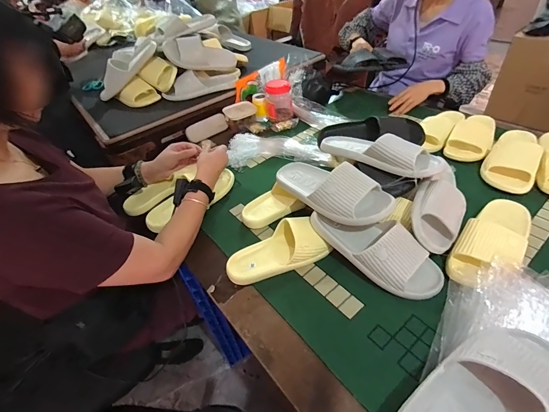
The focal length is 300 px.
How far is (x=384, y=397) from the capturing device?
1.411 feet

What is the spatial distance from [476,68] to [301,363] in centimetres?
107.3

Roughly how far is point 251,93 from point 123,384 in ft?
3.097

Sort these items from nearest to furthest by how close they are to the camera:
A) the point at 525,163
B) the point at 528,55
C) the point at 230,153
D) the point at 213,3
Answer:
the point at 525,163 → the point at 230,153 → the point at 528,55 → the point at 213,3

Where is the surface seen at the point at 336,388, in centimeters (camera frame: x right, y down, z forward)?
(9.2, 27.1, 44.6)

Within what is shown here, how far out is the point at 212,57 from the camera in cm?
103.9

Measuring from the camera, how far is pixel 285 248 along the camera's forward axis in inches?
25.01

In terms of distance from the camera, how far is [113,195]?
2.636ft

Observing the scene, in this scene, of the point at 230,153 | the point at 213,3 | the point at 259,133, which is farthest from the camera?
the point at 213,3

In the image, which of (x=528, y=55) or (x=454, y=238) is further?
(x=528, y=55)

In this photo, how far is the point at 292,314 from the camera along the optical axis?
546 mm

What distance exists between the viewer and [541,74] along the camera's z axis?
1.580 meters

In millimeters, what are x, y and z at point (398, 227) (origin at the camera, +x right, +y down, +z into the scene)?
(224, 40, 544)

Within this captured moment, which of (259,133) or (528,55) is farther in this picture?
(528,55)

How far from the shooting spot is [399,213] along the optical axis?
607 mm

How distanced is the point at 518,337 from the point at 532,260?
199mm

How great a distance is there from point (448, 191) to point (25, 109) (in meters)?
0.748

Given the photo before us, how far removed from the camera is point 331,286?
0.570 meters

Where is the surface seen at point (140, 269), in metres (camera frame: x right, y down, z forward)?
(-0.262, 0.124, 0.589)

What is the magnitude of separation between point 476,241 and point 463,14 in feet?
2.651

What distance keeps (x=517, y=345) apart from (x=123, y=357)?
0.778 m

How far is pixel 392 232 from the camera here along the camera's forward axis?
21.32 inches

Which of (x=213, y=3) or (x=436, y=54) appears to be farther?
(x=213, y=3)
